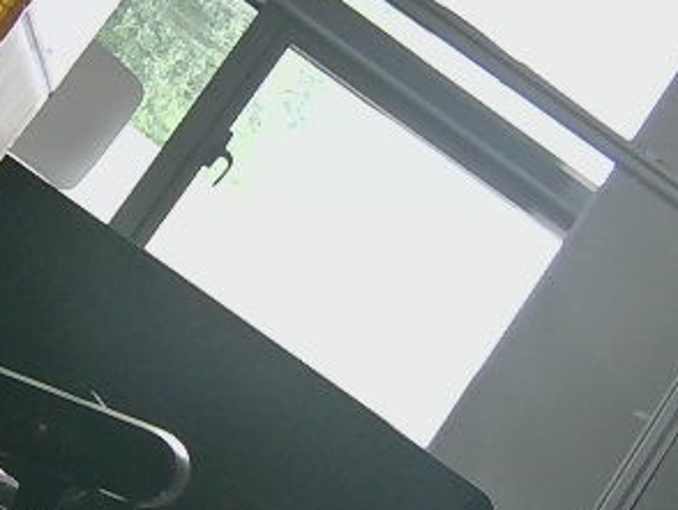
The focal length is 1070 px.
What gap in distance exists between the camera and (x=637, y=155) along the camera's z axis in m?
1.498

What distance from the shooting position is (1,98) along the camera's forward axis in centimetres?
118.6

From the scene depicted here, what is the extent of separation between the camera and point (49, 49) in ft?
4.084

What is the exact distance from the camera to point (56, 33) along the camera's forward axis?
1234 millimetres

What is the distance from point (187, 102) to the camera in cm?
295.0
